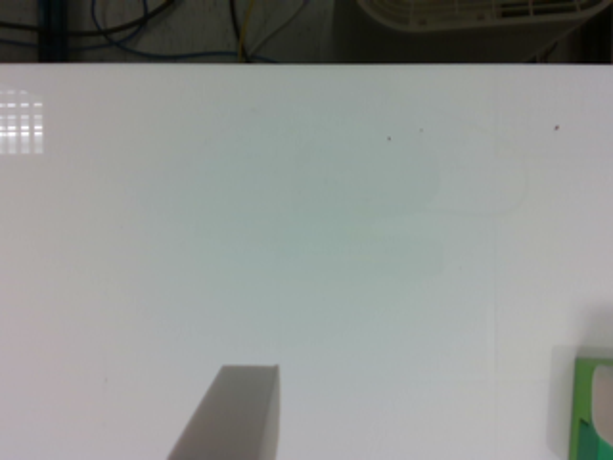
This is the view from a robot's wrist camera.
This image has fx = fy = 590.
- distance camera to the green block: 0.272 meters
